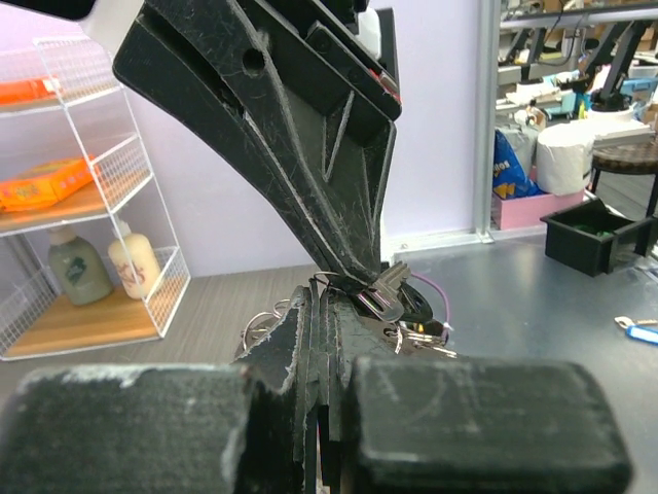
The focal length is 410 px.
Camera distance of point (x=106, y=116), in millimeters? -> about 733 millimeters
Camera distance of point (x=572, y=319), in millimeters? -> about 608 millimeters
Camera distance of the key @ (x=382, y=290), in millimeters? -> about 133 millimeters
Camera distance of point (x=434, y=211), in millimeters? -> about 859 millimeters
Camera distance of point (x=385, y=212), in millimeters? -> about 862 millimeters
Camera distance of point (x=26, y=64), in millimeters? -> about 695 millimeters
